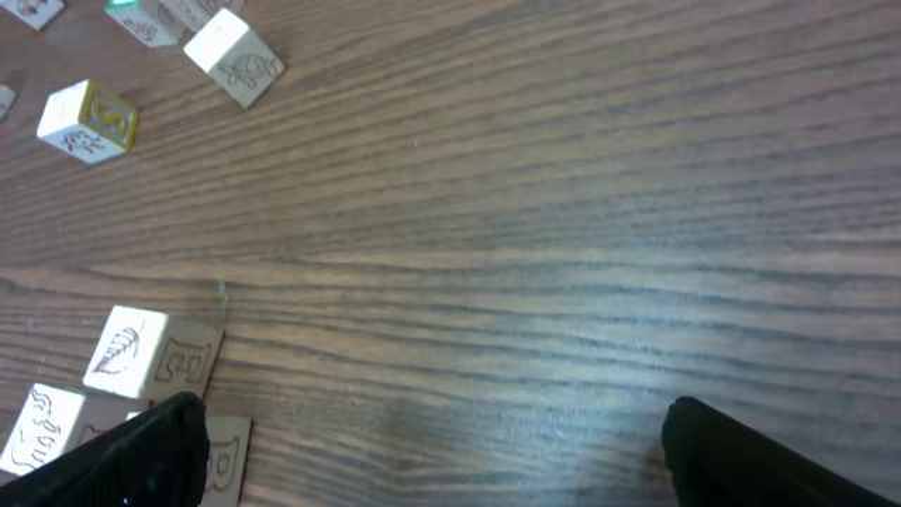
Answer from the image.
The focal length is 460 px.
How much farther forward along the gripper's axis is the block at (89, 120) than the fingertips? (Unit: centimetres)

18.1 centimetres

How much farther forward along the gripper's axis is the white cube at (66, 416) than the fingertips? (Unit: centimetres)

5.3 centimetres

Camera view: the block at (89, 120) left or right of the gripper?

left

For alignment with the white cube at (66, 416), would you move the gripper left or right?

left

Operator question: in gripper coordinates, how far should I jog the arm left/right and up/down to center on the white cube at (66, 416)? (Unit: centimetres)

left 14.0 centimetres, down 5.3 centimetres

